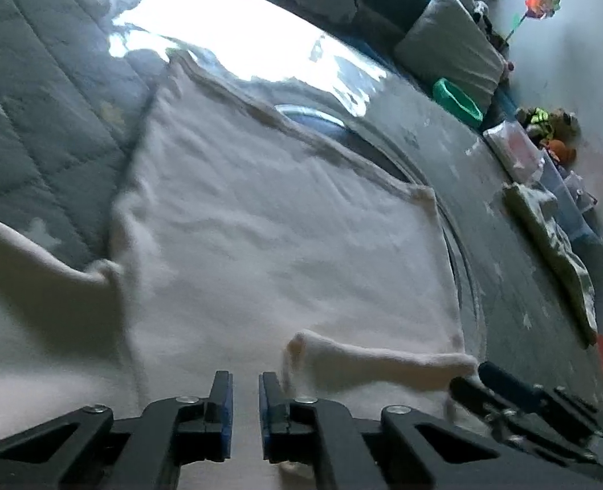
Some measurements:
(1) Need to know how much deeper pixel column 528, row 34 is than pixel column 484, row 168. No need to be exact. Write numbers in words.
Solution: One hundred forty-three centimetres
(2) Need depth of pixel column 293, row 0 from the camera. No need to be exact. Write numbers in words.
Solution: One hundred forty-nine centimetres
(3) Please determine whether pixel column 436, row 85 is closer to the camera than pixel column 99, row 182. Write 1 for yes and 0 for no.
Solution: 0
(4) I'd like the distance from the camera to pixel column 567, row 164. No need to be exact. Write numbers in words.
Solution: One hundred seventy-five centimetres
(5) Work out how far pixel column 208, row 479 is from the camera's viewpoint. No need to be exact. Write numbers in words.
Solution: Fifteen centimetres
